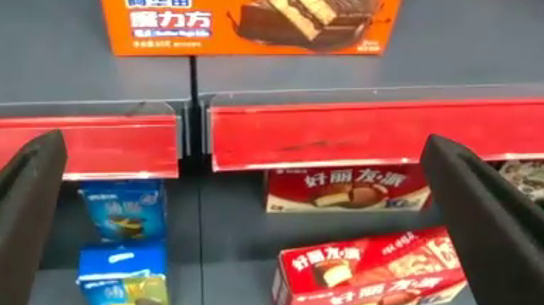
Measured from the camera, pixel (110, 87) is 280 mm away.
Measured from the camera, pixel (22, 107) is 266 mm away.
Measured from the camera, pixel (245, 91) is 288 mm away.
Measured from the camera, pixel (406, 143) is 306 mm away.
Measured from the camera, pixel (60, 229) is 638 mm away.
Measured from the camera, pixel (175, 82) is 287 mm away.
